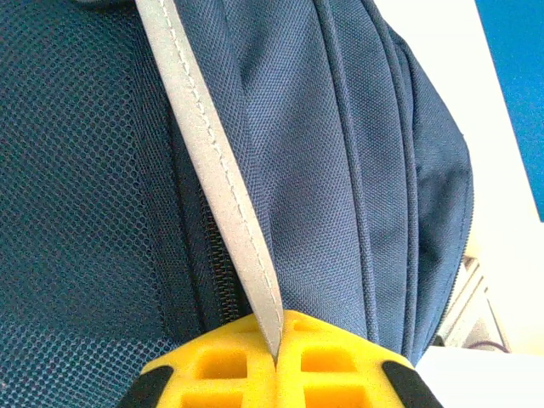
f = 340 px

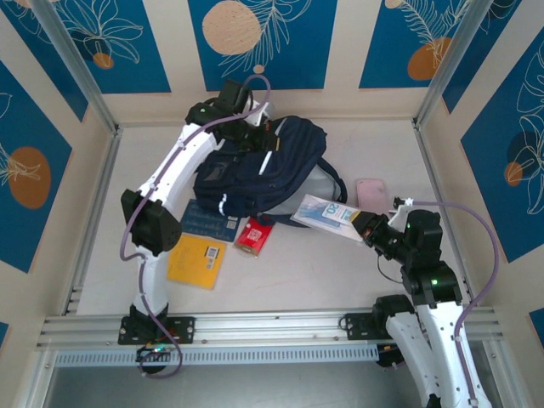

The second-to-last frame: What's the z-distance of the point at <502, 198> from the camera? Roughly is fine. Approx. 600mm
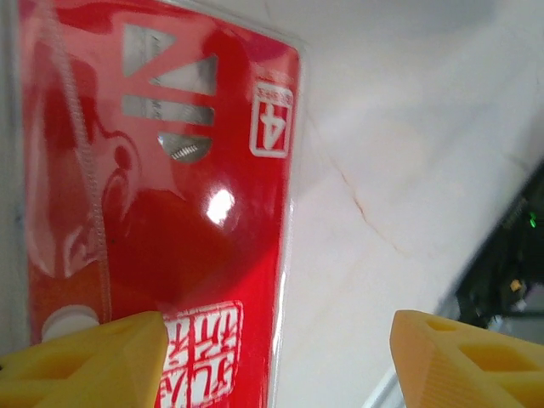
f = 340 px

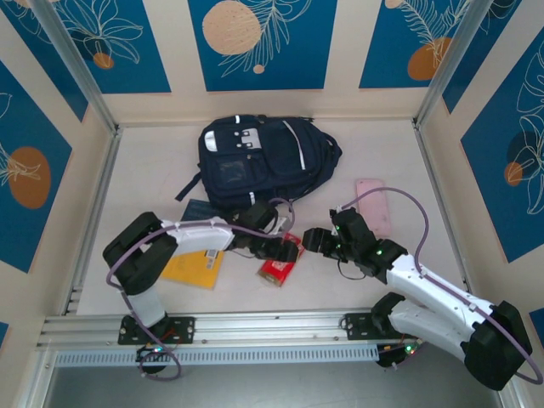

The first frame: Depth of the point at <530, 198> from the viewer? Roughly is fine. Approx. 568mm
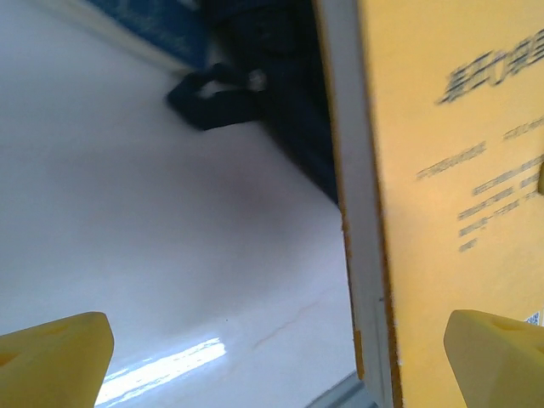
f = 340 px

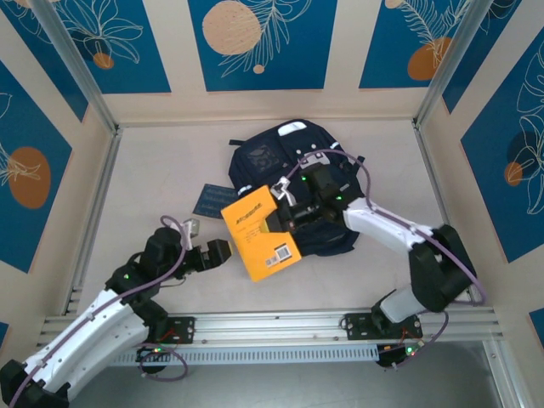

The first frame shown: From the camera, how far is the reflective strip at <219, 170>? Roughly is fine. Approx. 69mm
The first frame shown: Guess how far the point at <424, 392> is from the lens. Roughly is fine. Approx. 55mm
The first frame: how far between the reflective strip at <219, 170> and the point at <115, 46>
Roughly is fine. Approx. 49mm
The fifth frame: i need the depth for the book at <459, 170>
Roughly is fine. Approx. 112mm
